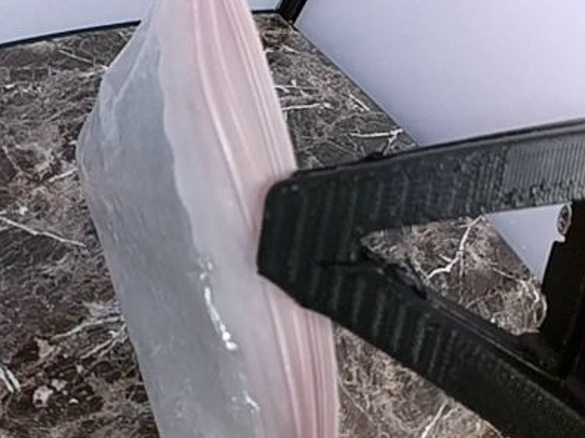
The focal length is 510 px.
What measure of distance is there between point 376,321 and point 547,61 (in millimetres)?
710

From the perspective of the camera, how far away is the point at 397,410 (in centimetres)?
43.0

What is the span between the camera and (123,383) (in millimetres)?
338

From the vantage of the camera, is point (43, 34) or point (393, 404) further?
point (43, 34)

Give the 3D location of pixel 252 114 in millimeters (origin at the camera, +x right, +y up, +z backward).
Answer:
(-6, 17, -80)

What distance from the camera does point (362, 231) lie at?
7.5 centimetres

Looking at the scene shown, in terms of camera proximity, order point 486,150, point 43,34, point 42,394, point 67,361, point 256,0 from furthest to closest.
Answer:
1. point 256,0
2. point 43,34
3. point 67,361
4. point 42,394
5. point 486,150

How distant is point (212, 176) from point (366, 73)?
81.1cm

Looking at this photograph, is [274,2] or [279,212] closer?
[279,212]

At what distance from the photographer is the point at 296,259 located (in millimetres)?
77

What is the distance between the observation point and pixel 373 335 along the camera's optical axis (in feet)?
0.248

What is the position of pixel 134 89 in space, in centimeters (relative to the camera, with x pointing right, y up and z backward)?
(-3.0, 2.5, -9.1)

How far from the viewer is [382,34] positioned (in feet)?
2.623

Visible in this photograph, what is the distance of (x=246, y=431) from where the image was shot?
92mm

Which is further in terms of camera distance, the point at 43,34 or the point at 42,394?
the point at 43,34

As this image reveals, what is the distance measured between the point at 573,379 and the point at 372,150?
0.612 metres

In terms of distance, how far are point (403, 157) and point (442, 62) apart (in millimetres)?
748

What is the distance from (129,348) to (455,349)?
12.93 inches

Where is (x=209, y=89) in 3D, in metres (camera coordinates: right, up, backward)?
(-0.013, 0.021, -0.079)

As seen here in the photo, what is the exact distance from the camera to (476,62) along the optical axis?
0.713m

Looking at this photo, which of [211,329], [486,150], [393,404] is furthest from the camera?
[393,404]

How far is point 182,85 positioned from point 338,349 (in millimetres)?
394

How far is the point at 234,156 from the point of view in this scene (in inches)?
3.13
